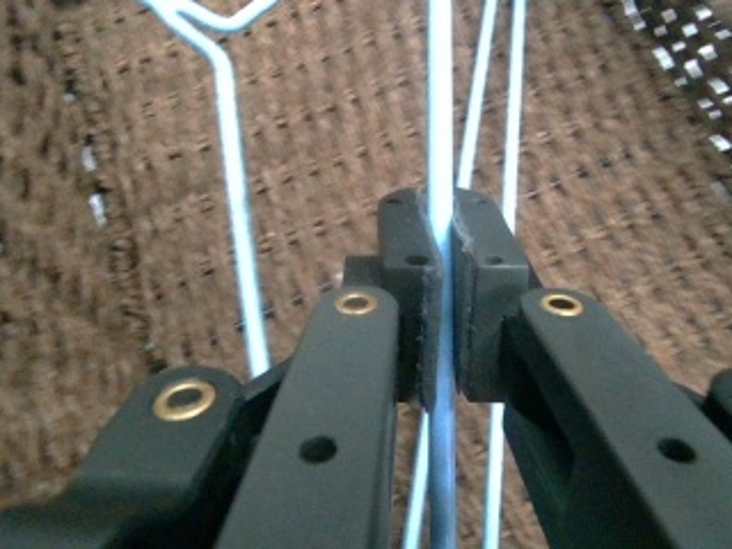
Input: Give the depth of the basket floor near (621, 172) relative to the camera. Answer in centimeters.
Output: The camera is 20.5 cm from the basket floor near (621, 172).
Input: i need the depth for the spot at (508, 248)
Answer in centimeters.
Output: Roughly 9.0 cm from the viewpoint.
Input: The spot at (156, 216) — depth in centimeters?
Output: 19.7 cm.
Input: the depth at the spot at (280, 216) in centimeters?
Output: Roughly 19.8 cm from the viewpoint.
